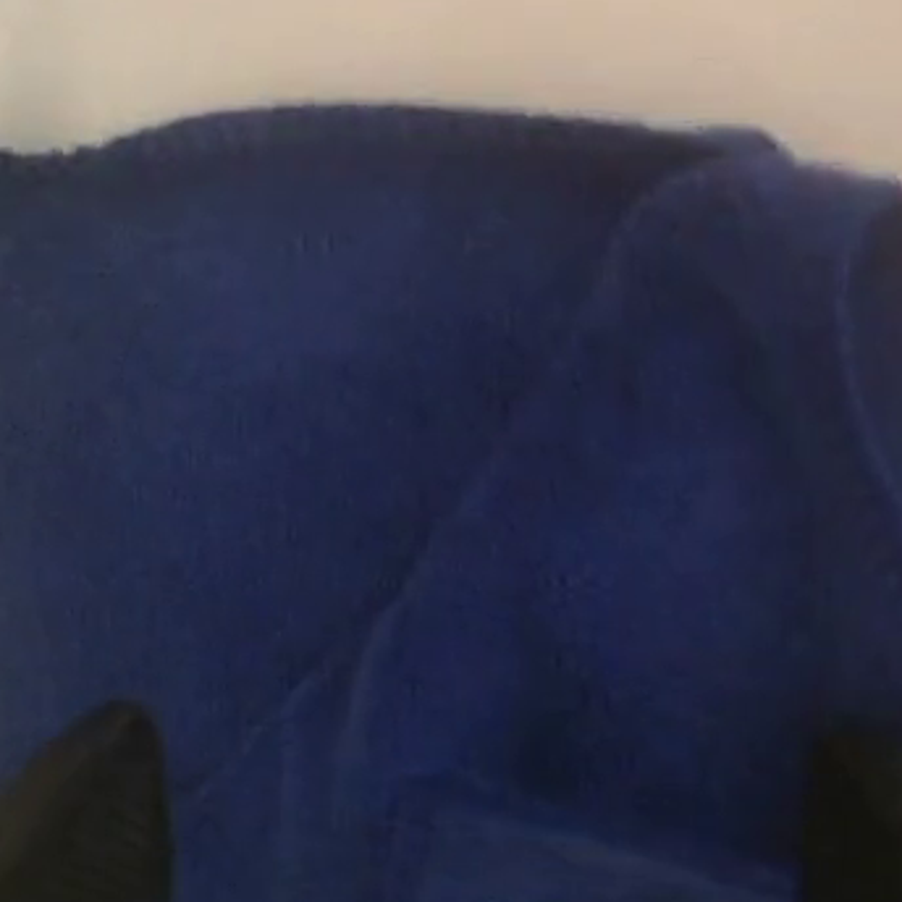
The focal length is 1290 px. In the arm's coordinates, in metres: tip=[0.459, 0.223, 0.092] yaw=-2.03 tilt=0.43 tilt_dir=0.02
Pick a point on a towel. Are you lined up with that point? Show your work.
Towel: at (433, 473)
Spot straight below the gripper: (555, 709)
Error right in the picture: about -0.022 m
Error up in the picture: about 0.033 m
Picture right, in the arm's axes = (cos(yaw), sin(yaw)) = (cos(-2.03), sin(-2.03)) = (-0.443, -0.896)
Picture up, in the arm's axes = (-sin(yaw), cos(yaw)) = (0.896, -0.443)
Move = error right * picture right + error up * picture up = -0.022 * (-0.443, -0.896) + 0.033 * (0.896, -0.443) = (0.039, 0.005) m
New position = tip + move = (0.459, 0.223) + (0.039, 0.005) = (0.498, 0.228) m
Length of the move = sqrt(0.039^2 + 0.005^2) = 0.039 m
Lined up (within 0.02 m)? 0.039 >= 0.02, so no
